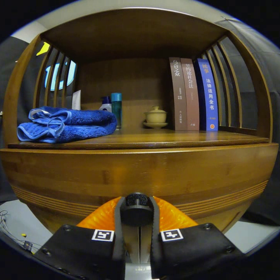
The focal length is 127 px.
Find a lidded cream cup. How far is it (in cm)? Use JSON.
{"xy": [155, 116], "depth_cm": 38.8}
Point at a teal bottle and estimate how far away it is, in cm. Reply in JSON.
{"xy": [116, 109], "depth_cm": 39.4}
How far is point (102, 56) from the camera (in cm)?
38.6
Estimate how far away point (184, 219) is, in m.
0.082
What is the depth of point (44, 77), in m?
0.251
